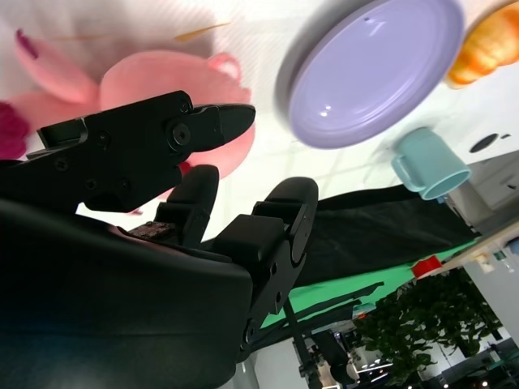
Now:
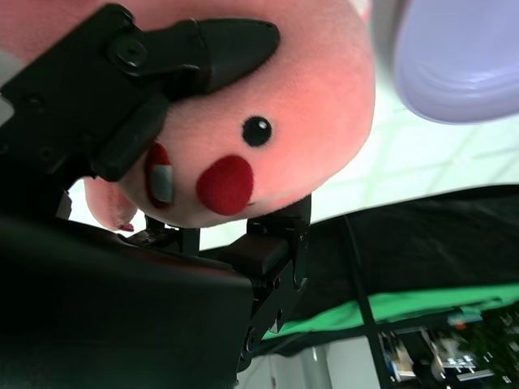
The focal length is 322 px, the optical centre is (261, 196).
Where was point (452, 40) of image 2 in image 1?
[318, 104]
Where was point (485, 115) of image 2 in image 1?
[342, 143]
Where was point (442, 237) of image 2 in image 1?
[337, 237]
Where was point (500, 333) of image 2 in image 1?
[396, 327]
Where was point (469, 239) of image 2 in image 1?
[356, 237]
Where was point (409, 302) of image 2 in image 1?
[319, 293]
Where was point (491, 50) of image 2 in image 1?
[339, 109]
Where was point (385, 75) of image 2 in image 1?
[285, 121]
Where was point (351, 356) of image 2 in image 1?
[277, 363]
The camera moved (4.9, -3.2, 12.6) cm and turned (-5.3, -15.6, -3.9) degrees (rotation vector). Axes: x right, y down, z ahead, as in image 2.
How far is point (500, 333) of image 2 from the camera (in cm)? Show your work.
Match in image 1: (396, 327)
Lens distortion: small
With the camera's turn undone = (396, 327) rotated by (5.3, 15.6, 3.9) degrees = (497, 325)
Shift in y = 325 - 333 = -8 px, too small to triangulate
Depth by eye ~ 365.3 cm
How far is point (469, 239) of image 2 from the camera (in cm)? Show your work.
Match in image 1: (356, 237)
Lens distortion: small
With the camera's turn undone = (356, 237) rotated by (5.3, 15.6, 3.9) degrees = (458, 221)
Shift in y = 221 - 239 = -18 px
Pixels from centre = 221 - 196 = 25 px
Depth = (focal length * move down - pixels from centre * move ahead) / shift = (322 * (-3.2) - 25 * 12.6) / (-18) = (-1030.4 - 315) / (-18) = -1345.4 / (-18) = 74.7 cm
